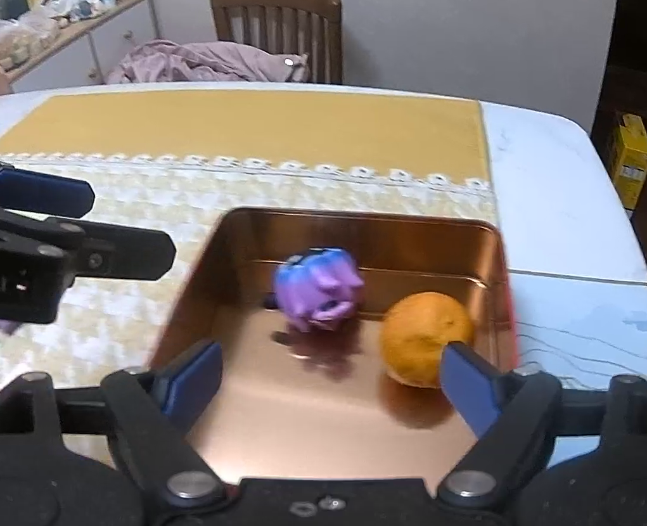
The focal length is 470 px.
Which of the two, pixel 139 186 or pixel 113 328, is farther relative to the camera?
pixel 139 186

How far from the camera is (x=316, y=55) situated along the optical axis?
106.8cm

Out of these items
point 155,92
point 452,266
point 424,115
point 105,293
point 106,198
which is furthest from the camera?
point 155,92

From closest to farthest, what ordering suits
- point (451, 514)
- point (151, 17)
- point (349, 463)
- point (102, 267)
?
point (451, 514), point (102, 267), point (349, 463), point (151, 17)

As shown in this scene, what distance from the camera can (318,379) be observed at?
283 millimetres

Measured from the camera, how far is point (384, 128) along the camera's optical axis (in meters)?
0.48

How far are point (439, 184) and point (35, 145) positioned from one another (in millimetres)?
524

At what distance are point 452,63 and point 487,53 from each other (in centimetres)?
10.0

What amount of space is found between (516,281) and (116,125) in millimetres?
504

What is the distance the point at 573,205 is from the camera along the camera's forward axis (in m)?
0.38

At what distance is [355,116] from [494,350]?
0.33m

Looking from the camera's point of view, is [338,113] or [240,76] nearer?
[338,113]

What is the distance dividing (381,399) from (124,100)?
556mm

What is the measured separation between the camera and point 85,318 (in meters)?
0.33

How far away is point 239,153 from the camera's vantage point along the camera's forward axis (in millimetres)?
472

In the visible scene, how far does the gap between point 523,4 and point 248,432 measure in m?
1.17

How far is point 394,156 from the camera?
0.44 m

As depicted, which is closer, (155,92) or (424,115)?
(424,115)

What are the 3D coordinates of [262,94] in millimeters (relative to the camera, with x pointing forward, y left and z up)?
(566, 78, 211)

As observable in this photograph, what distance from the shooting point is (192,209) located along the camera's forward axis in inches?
16.25

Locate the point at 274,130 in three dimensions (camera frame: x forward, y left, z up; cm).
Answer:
(49.7, 5.4, 14.3)

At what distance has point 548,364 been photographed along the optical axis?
0.28 meters

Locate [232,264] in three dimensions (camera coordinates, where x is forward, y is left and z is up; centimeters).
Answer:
(32.4, 6.3, -0.1)
